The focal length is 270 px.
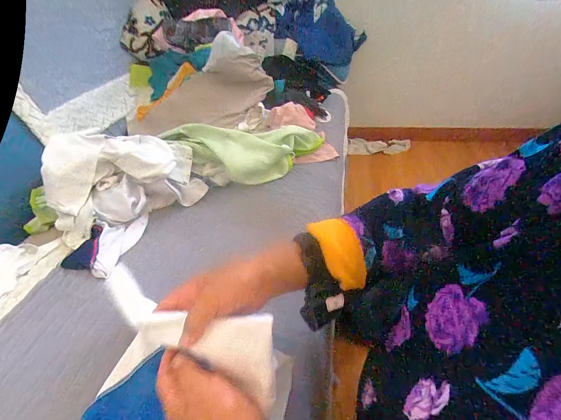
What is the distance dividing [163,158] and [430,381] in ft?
1.902

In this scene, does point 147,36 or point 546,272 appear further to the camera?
point 147,36

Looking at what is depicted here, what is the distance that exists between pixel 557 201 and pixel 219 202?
55.1 cm

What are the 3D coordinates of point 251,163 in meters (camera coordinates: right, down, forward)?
(-0.068, -0.110, 0.643)

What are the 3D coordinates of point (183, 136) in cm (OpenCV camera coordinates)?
(-22.9, -17.5, 64.7)

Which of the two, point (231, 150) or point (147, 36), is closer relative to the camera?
point (231, 150)

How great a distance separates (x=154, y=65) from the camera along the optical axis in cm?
100.6

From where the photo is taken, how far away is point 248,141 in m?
0.653

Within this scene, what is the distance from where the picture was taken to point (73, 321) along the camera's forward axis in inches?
16.40

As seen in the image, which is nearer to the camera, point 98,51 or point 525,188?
point 525,188

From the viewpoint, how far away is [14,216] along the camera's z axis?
62.2 centimetres

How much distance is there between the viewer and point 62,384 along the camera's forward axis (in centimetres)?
37.7

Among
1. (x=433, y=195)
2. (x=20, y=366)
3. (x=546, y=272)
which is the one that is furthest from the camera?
(x=20, y=366)

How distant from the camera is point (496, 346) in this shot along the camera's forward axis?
0.613 feet

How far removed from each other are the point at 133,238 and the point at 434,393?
556 millimetres

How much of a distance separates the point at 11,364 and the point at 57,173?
0.324 m

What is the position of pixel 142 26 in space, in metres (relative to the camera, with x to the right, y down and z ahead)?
(-0.508, -0.676, 1.003)

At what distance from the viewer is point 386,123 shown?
1.302m

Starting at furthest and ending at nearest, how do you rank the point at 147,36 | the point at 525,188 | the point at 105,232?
1. the point at 147,36
2. the point at 105,232
3. the point at 525,188

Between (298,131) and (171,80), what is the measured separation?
515mm

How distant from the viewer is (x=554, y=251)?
0.178 metres

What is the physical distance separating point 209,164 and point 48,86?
0.496m

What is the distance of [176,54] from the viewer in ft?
3.147
